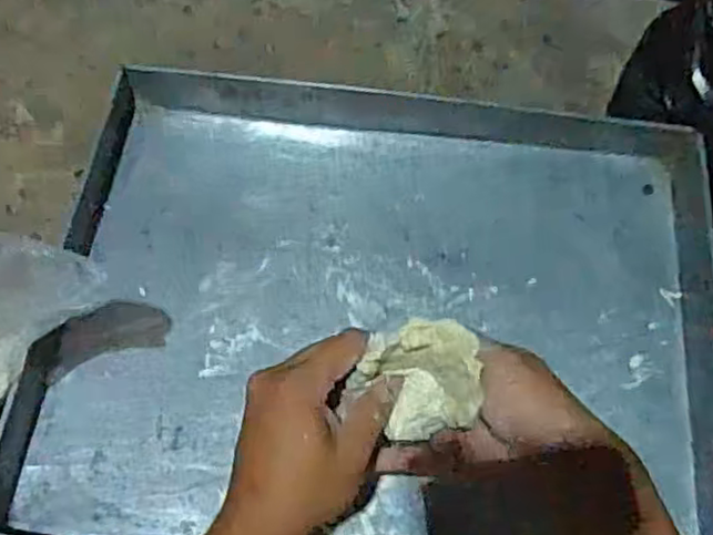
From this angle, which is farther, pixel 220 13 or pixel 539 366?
pixel 220 13

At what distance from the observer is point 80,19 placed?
742 millimetres

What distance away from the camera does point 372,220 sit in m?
0.654

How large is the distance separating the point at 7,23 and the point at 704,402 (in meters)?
0.724

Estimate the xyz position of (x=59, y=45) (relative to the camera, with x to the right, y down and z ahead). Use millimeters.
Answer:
(-295, -220, 725)

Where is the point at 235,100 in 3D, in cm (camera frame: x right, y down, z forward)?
(-11.2, -15.4, 68.3)

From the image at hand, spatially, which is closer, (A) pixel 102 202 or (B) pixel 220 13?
(A) pixel 102 202

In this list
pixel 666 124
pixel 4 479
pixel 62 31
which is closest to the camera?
pixel 4 479

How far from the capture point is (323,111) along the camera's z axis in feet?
2.273

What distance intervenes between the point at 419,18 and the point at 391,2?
0.115ft

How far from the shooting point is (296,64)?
733 millimetres

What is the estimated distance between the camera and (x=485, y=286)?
63.6 cm

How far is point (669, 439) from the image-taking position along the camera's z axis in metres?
0.580

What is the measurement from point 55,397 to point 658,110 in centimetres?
56.2

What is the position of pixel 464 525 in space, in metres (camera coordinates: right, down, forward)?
(0.077, 0.186, 0.540)

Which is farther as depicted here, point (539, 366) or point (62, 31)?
point (62, 31)

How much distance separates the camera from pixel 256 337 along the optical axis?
598 mm

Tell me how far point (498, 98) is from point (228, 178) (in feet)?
0.871

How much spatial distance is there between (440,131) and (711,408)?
0.320 metres

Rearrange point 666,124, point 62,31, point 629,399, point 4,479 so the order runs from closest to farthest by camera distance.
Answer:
point 4,479 → point 629,399 → point 666,124 → point 62,31

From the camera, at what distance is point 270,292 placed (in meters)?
0.617

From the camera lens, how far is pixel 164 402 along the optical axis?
57.1cm

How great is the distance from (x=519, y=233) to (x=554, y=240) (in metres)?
0.030
